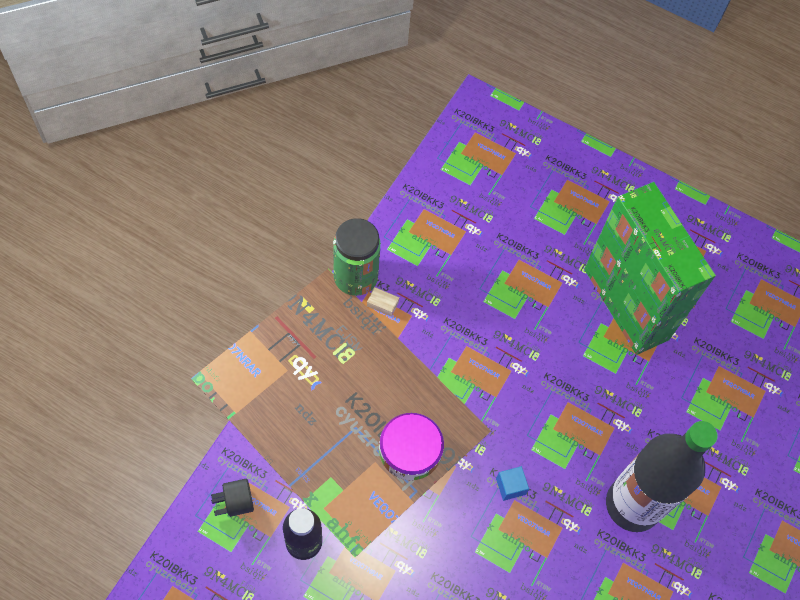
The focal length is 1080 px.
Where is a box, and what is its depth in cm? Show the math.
Location: (647, 268)
Endpoints: (611, 211), (680, 322)
Apparent span = √((680 − 611)² + (322 − 211)²) = 131 px
True span ≈ 18.0 cm
Depth = focal length × true span / apparent span = 1080 × 18.0 / 131 = 148.4 cm
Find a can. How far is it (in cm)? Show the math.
Location: (411, 446)
Endpoints: (411, 413), (411, 479)
Apparent span = 479 − 413 = 66 px
True span ≈ 8.8 cm
Depth = focal length × true span / apparent span = 1080 × 8.8 / 66 = 144.0 cm
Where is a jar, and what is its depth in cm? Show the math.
Location: (356, 256)
Endpoints: (334, 257), (379, 257)
Apparent span = 379 − 334 = 45 px
True span ≈ 6.0 cm
Depth = focal length × true span / apparent span = 1080 × 6.0 / 45 = 144.0 cm
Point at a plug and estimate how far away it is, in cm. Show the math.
Location: (234, 498)
Endpoints: (212, 503), (250, 494)
Apparent span = √((250 − 212)² + (503 − 494)²) = 39 px
True span ≈ 5.2 cm
Depth = focal length × true span / apparent span = 1080 × 5.2 / 39 = 144.0 cm
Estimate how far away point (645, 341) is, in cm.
148.5
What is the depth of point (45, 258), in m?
2.287
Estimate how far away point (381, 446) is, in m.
1.420
